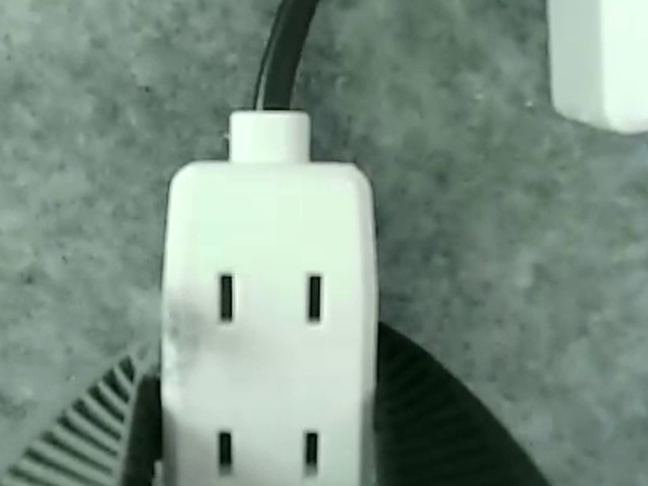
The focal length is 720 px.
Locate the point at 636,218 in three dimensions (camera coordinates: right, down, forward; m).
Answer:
(0.056, -0.005, 0.134)

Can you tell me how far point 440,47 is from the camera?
0.389 feet

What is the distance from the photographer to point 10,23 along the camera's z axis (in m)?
0.105

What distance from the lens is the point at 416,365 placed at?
110 millimetres

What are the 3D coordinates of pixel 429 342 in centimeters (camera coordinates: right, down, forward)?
(1.9, 1.8, 13.4)

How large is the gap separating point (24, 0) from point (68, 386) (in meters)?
0.064

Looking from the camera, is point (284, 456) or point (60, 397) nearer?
point (284, 456)

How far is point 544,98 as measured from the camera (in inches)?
4.90

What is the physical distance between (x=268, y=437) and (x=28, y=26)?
7.0cm

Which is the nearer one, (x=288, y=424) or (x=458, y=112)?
(x=288, y=424)

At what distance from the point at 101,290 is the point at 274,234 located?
40 millimetres

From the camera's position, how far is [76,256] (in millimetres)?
117

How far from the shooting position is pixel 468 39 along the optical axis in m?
0.119

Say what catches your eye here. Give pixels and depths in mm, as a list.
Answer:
- socket (269, 253): 96 mm

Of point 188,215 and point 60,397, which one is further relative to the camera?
point 60,397

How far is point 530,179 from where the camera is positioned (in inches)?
5.04

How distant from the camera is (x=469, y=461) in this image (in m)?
0.089

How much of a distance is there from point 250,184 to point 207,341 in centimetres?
2.2
